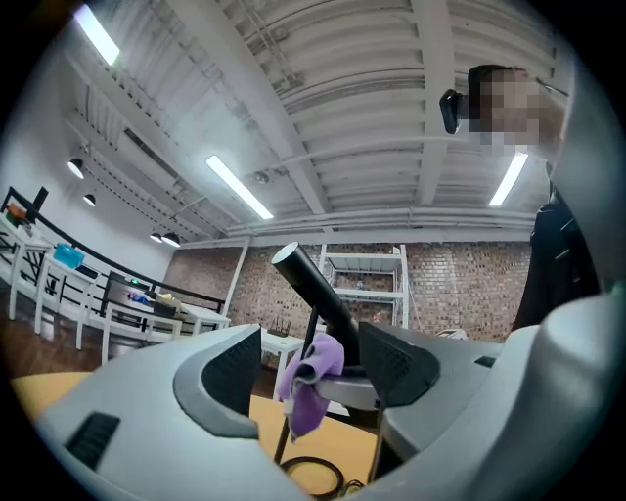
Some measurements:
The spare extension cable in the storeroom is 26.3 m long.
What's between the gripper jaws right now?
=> A purple cloth
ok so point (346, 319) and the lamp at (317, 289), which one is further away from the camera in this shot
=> Point (346, 319), by depth.
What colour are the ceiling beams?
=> White
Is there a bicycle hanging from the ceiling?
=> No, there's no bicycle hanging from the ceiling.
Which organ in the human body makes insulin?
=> The pancreas
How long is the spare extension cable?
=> The spare extension cable is 26.3 m long.
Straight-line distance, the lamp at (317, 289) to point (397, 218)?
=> Straight line: 2.23 meters.
